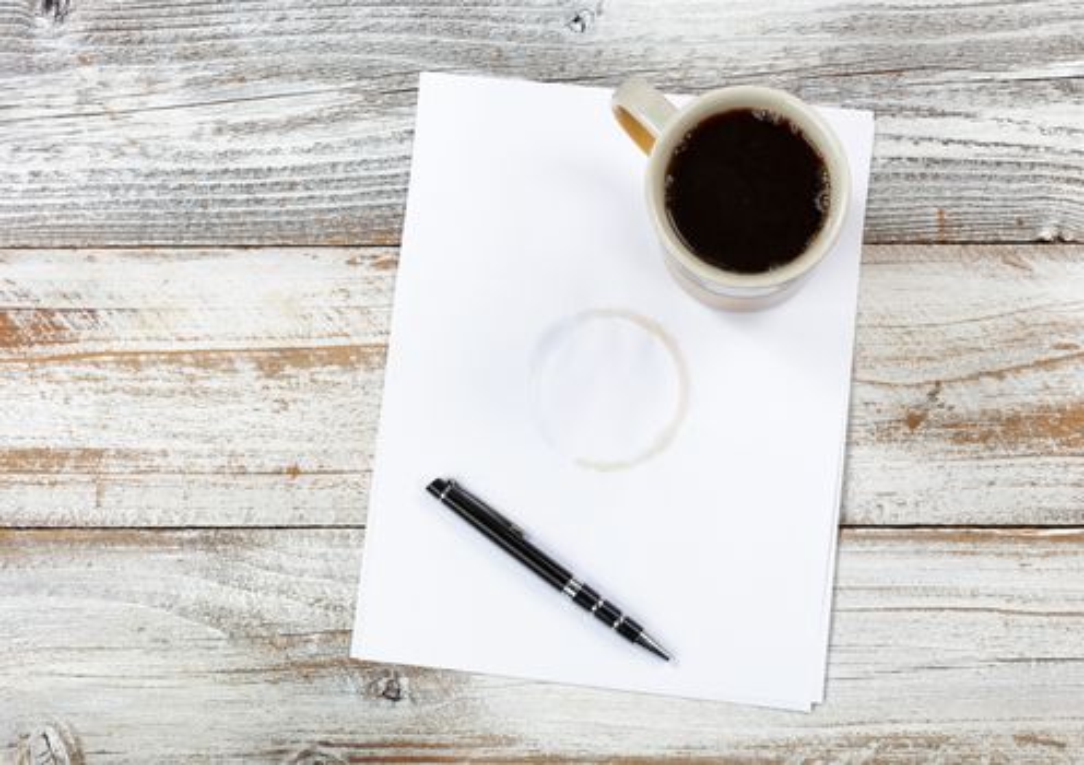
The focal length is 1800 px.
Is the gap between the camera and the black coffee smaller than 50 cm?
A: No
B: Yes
A
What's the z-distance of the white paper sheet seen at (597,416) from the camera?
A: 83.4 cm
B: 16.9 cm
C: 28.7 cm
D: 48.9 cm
A
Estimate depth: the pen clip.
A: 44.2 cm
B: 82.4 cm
B
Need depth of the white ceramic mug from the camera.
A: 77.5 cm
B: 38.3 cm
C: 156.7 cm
A
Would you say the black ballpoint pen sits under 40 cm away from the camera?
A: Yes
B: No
B
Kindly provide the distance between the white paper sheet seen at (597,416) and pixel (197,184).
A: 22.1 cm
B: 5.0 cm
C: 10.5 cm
A
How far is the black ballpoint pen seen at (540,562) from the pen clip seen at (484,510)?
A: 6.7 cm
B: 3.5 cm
B
